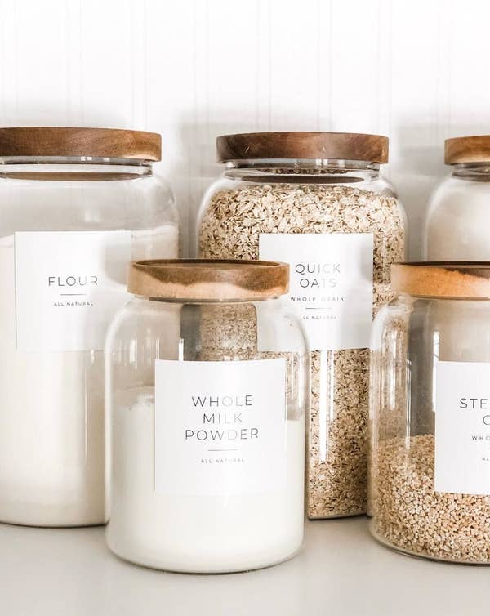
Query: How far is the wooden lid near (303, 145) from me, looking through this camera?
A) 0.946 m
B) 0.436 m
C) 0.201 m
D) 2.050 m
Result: A
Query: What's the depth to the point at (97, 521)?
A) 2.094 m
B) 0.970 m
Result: B
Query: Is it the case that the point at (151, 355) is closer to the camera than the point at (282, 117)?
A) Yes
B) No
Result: A
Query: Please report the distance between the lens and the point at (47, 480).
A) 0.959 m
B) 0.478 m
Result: A
